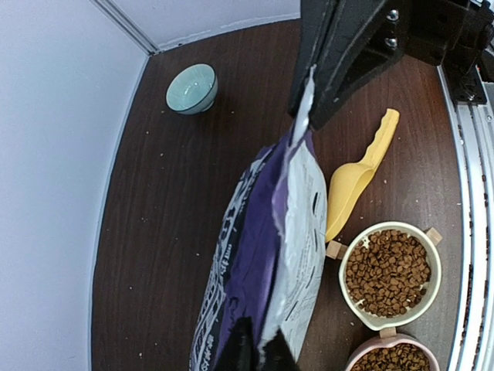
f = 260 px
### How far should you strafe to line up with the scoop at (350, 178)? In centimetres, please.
Right 12.0 cm

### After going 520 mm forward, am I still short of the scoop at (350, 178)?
No

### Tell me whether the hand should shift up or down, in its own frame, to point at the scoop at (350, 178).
Down

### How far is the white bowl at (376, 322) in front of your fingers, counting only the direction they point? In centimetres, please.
~11.3 cm

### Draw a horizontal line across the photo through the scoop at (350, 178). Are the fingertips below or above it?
Below

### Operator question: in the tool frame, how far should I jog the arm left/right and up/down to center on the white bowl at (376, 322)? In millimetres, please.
Right 144 mm, then down 162 mm

